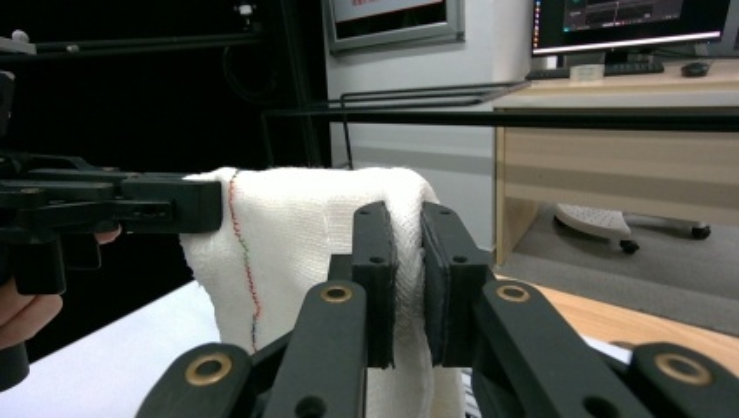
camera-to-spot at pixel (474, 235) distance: 162 cm.
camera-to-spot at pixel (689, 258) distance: 151 cm.
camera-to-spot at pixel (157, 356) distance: 44 cm.
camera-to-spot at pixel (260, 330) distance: 18 cm.
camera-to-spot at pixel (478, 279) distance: 8 cm.
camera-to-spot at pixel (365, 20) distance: 154 cm.
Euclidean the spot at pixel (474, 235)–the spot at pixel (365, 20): 101 cm.
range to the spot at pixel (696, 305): 128 cm.
